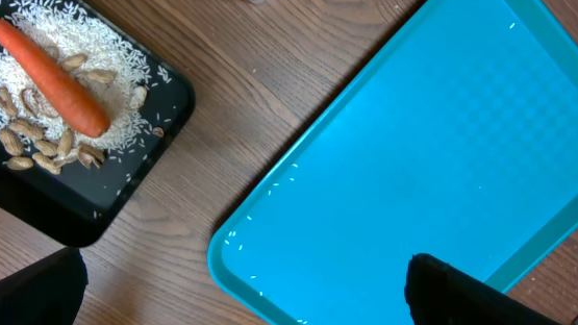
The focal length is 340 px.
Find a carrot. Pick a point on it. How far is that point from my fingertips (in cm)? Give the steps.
Where the fingertips would meet: at (244, 266), depth ~ 9.5 cm
Carrot: at (43, 75), depth ~ 27.6 cm
Forward = object depth - fingertip depth = 27.6 - 9.5 = 18.1 cm
Right of the fingertips ~ -16.7 cm
Down from the fingertips ~ -9.3 cm
Straight-line distance = sqrt(forward**2 + right**2 + down**2) = sqrt(18.1**2 + (-16.7)**2 + (-9.3)**2) = 26.3 cm
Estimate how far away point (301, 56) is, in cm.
32.0
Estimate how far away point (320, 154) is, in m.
0.340
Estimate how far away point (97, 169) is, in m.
0.323
